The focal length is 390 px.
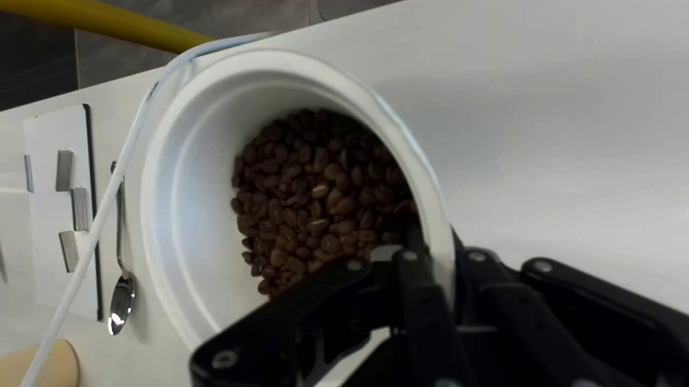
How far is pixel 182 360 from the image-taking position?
460 millimetres

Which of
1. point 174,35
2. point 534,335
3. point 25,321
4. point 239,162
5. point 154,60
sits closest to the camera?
point 534,335

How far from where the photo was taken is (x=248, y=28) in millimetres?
1615

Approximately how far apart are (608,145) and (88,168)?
591mm

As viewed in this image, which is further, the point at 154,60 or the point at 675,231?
the point at 154,60

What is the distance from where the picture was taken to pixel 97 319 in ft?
1.82

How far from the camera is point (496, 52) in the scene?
25.6 cm

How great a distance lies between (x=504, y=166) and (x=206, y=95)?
7.36 inches

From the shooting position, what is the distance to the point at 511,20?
0.25 metres

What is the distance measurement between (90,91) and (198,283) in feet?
1.53

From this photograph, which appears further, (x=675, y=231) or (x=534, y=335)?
(x=675, y=231)

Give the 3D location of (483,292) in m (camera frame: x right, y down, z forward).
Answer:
(0.035, 0.025, 0.103)

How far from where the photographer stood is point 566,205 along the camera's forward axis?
0.24 metres

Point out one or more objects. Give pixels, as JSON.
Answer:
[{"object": "white cable", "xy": [107, 198]}]

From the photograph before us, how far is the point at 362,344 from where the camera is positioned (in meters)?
0.12

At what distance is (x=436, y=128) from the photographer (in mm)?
281

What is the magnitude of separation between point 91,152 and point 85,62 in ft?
7.47

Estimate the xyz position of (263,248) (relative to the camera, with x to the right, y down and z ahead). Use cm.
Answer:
(-4.4, 2.8, 20.9)
